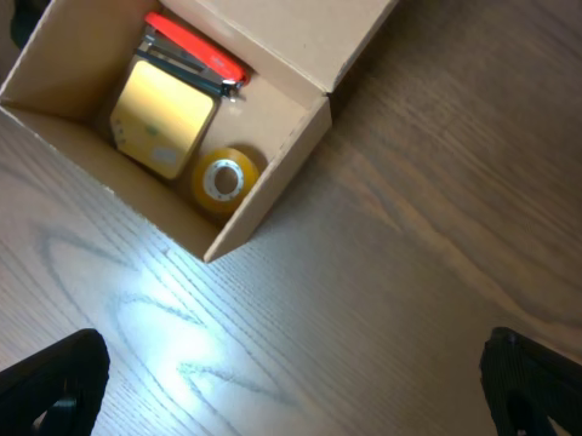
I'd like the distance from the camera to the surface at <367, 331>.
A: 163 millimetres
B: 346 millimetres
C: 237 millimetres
B
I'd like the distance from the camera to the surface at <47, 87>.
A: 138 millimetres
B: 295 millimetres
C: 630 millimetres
B
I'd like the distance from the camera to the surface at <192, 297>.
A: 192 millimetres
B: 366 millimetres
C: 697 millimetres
B
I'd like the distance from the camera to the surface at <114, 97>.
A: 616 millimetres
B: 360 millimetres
B
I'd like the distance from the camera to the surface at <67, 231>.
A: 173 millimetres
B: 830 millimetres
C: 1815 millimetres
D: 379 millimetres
D
